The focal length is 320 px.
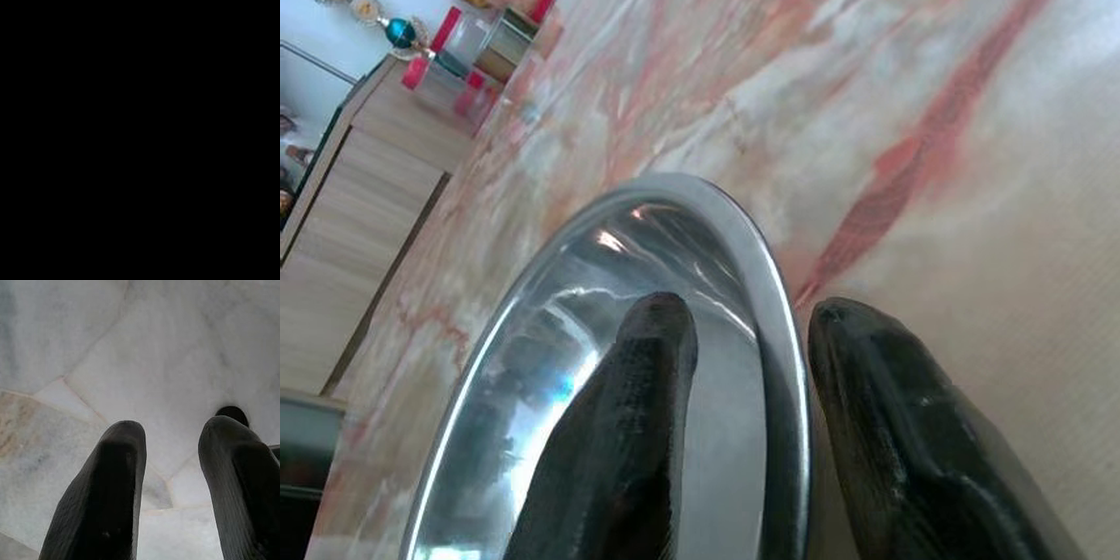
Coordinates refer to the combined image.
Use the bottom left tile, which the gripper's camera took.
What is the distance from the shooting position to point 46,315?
715 millimetres

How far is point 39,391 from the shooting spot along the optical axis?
730mm

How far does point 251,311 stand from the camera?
62.3 cm

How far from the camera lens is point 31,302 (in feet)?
2.368

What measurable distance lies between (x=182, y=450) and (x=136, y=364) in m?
0.209

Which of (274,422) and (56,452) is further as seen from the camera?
(56,452)

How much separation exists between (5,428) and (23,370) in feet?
0.471

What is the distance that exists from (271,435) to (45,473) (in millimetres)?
509

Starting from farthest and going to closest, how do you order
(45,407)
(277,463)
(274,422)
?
1. (45,407)
2. (274,422)
3. (277,463)

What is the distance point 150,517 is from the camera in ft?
2.266

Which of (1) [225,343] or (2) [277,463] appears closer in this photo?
(2) [277,463]

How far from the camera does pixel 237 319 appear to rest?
62.9cm

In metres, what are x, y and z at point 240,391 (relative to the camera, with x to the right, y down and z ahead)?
(0.206, -0.059, 0.635)

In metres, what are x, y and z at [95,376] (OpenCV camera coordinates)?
(-0.098, -0.097, 0.699)

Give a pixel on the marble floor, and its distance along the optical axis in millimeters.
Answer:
(134, 341), 676 millimeters

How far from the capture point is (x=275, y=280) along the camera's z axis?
0.612 m

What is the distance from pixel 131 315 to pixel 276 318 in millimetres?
302

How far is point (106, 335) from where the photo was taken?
2.258 ft
